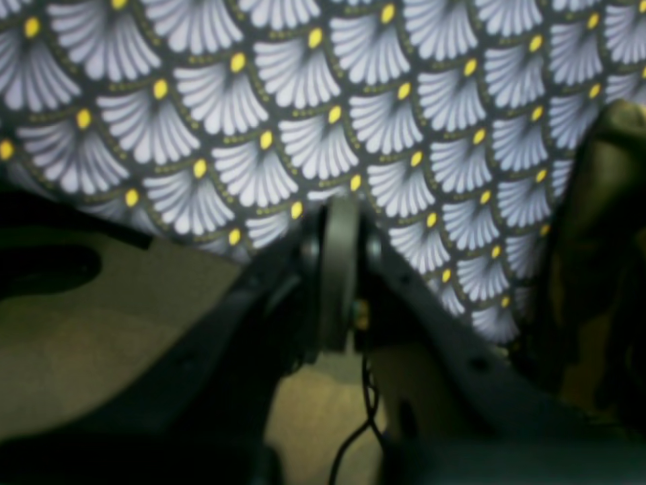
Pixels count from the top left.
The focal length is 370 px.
sensor-to-spot at pixel <229, 326> distance: 7.3 centimetres
the spot at pixel <538, 405> depth estimate: 5.7 centimetres
real distance the spot at pixel <614, 164> to the spot at pixel <558, 335>: 8.3 centimetres
shallower of the spot at pixel <301, 100> and the spot at pixel <173, 379>: the spot at pixel <173, 379>
the spot at pixel <614, 164> farther than the spot at pixel <8, 53> by: 3.5 centimetres
the spot at pixel <558, 335> distance from viewpoint: 17.6 centimetres
the spot at pixel <229, 326> distance from the spot at pixel <301, 100>: 9.7 centimetres
